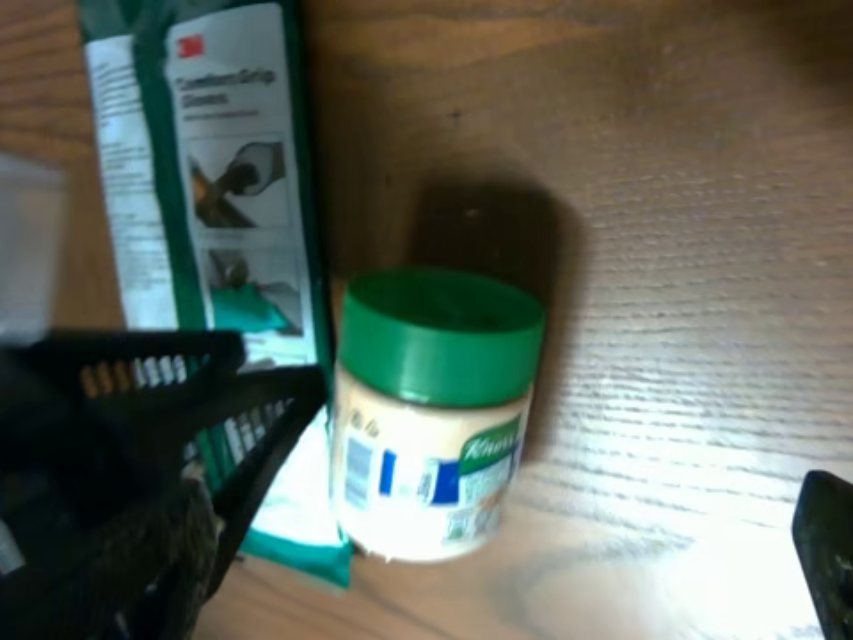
<question>Is the gripper pointing at the barcode at (x=359, y=454) tightly enough, meaning within 0.03 m?
[A] No
[B] Yes</question>
<answer>[A]</answer>
<question>My fingers vs the smooth green plastic cap at (x=441, y=328): how far apart, left to right (m)?</question>
<answer>left by 0.015 m</answer>
<question>Forward gap along the tool axis between gripper tips and the smooth green plastic cap at (x=441, y=328)?
[A] 0.047 m
[B] 0.074 m</question>
<answer>[B]</answer>
<question>Report the depth value at the barcode at (x=359, y=454).
[A] 0.376 m
[B] 0.175 m</question>
<answer>[B]</answer>
